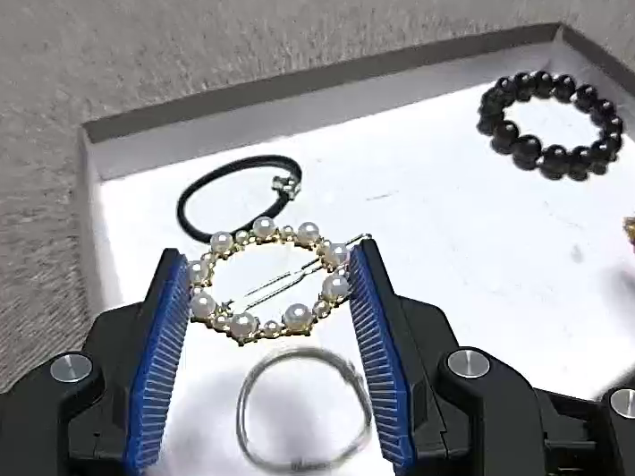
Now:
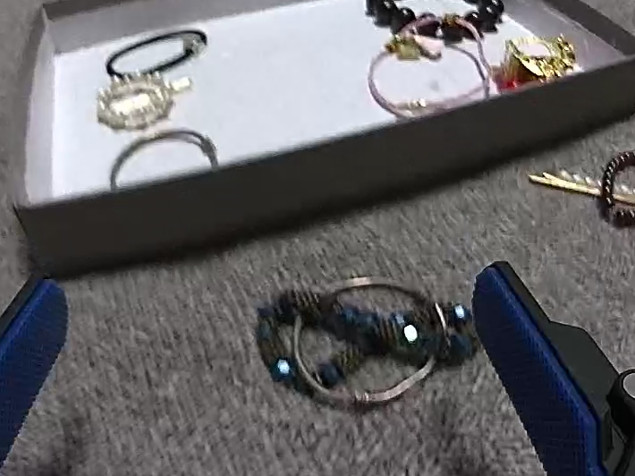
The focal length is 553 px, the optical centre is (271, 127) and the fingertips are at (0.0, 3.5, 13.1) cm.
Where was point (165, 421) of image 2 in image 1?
out of view
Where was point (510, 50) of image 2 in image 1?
out of view
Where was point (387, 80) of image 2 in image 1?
[527, 247]
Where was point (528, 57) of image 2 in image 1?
out of view
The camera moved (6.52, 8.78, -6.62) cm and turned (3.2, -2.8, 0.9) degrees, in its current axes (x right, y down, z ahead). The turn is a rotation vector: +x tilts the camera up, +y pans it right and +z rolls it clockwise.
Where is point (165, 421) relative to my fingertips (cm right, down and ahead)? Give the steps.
In image 1: out of view, so can't triangulate
Depth ≈ 13.4 cm
Right of the camera ≈ -2.9 cm
Down from the camera ≈ 8.1 cm
From the fingertips = (right, down, depth) - fingertips = (-2.9, 8.1, 13.4) - (0.0, 3.5, 13.1) = (-2.9, 4.6, 0.3) cm
Between the fingers? no
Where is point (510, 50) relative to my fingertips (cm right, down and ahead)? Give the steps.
In image 1: out of view, so can't triangulate
Depth ≈ 27.7 cm
Right of the camera ≈ 12.9 cm
Down from the camera ≈ -4.2 cm
From the fingertips = (right, down, depth) - fingertips = (12.9, -4.2, 27.7) - (0.0, 3.5, 13.1) = (12.9, -7.7, 14.6) cm
Between the fingers? no
